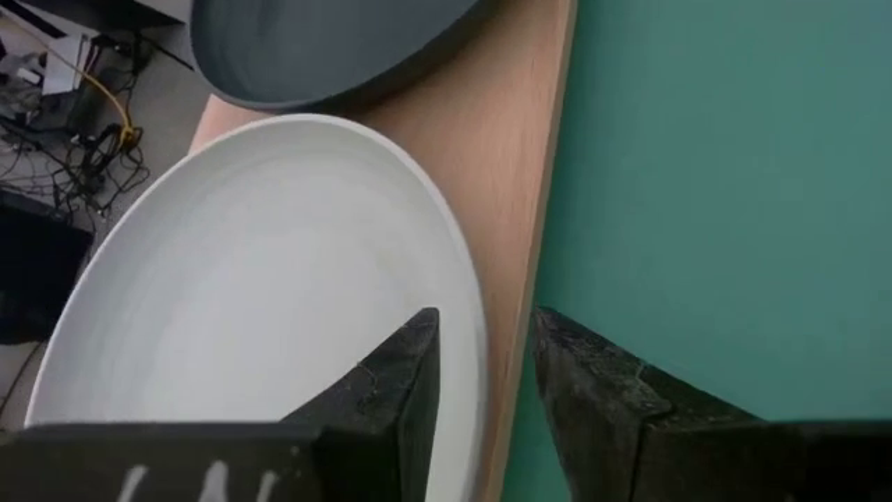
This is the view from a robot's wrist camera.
<question>Along the approach axis, how far is the white plate at (251, 279) ahead of the jaws? Answer in a sentence.</question>
<answer>The along-axis distance from the fingertips to the white plate at (251, 279) works out to 83 mm.</answer>
<question>Do we move right or left to line up with the white plate at (251, 279)? Answer in a sentence.</question>
<answer>Measured against the claw, the white plate at (251, 279) lies left.</answer>
